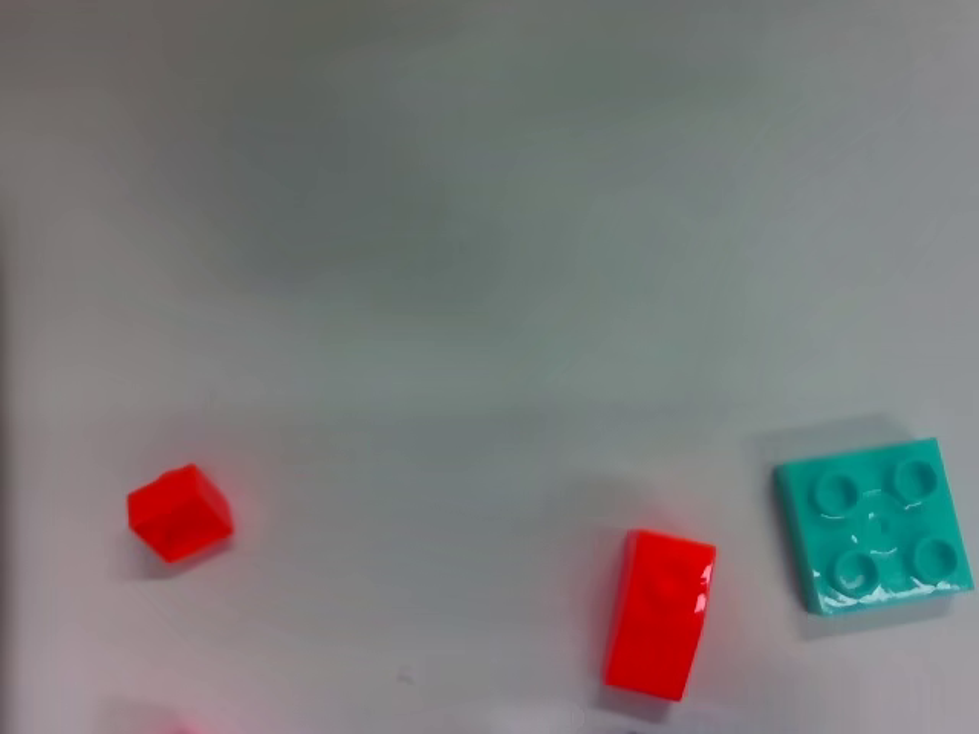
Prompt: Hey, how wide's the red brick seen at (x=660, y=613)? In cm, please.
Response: approx. 1.8 centimetres

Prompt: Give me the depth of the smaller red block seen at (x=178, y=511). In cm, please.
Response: approx. 19.2 centimetres

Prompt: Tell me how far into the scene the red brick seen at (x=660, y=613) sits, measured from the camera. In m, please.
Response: approx. 0.182 metres

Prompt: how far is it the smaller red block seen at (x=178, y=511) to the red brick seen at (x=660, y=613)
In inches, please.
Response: approx. 3.9 inches

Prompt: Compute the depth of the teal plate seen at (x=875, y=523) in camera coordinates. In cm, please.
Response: approx. 19.1 centimetres

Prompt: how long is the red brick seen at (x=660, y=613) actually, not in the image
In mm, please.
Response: approx. 33 millimetres

